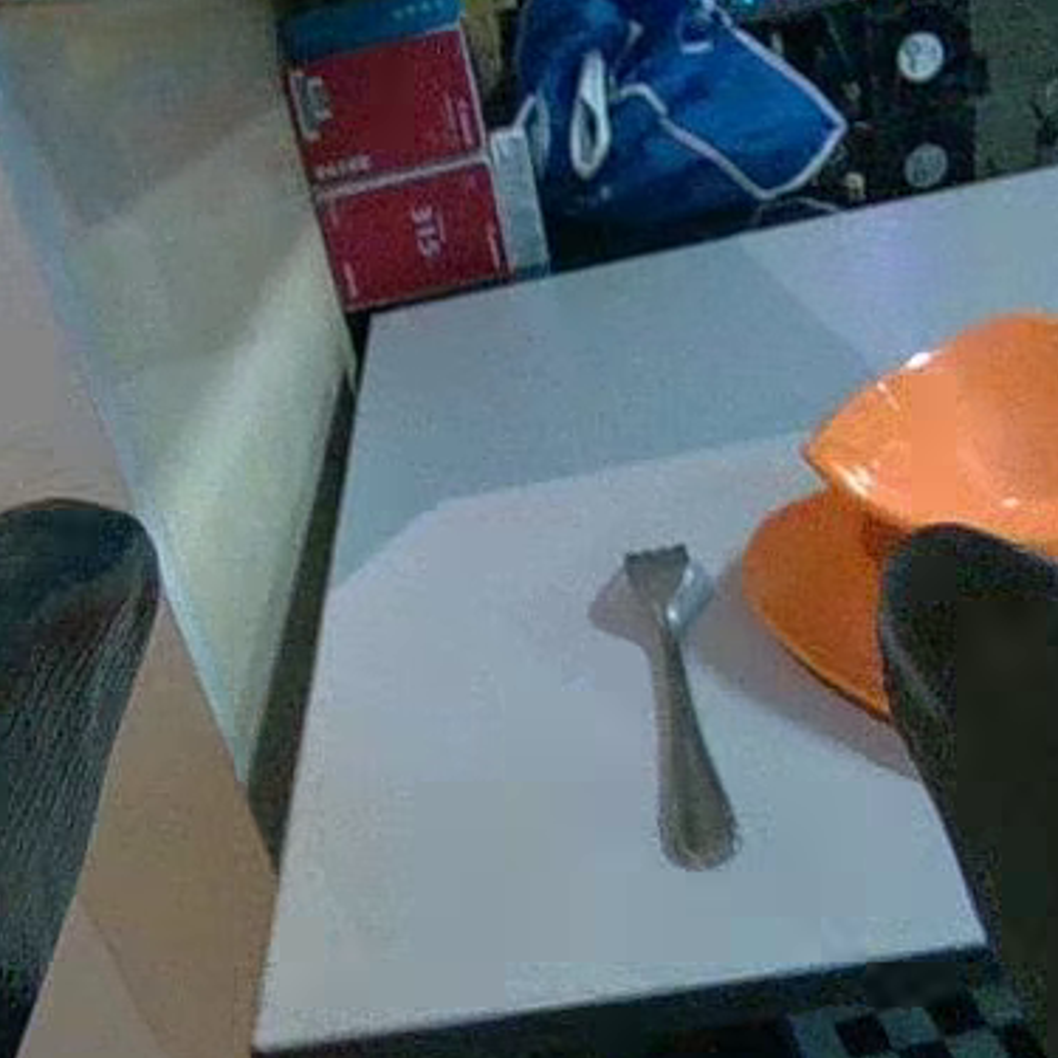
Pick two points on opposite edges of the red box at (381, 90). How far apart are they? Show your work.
True span ≈ 10.4 cm
Opposite edges: (371, 45), (401, 171)
Span in pixels = sqrt((401 - 371)^2 + (171 - 45)^2) = 130 px
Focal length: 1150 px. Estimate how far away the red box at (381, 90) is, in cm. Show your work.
Depth = focal length * true span / span in pixels = 1150 * 10.4 / 130 = 92.0 cm
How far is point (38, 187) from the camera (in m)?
0.398
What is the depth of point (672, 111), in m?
1.006
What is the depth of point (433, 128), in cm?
96.3
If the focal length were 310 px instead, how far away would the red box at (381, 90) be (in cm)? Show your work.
Depth = focal length * true span / span in pixels = 310 * 10.4 / 130 = 24.8 cm
